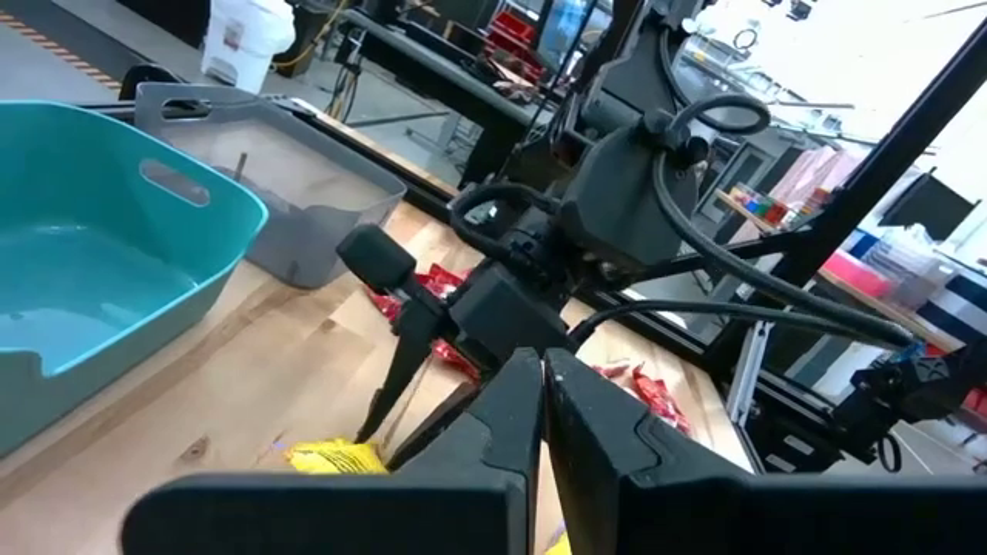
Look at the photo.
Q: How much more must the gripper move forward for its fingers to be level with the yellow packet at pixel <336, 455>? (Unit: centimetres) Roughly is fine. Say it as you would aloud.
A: eleven centimetres
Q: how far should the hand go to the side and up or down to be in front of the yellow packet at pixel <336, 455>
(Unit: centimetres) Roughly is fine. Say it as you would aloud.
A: left nine centimetres, down eleven centimetres
